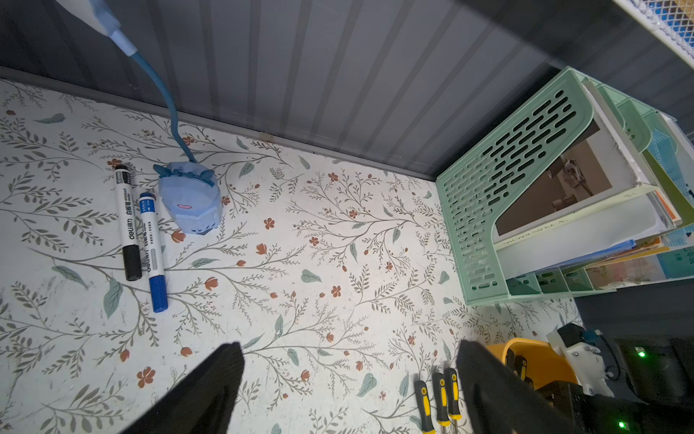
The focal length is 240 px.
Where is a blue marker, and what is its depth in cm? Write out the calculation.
Pixel: (148, 214)
Edge pixels: (145, 192), (161, 311)
Apparent size = √((161 - 145)² + (311 - 192)²) = 120 px
Real size ≈ 14.0 cm
Distance from the camera = focal length · real size / apparent size = 240 · 14.0 / 120 = 28.0 cm
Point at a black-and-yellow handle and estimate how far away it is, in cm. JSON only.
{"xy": [420, 386], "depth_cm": 34.9}
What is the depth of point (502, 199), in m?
0.395
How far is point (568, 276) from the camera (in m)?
0.484
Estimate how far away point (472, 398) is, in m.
0.085
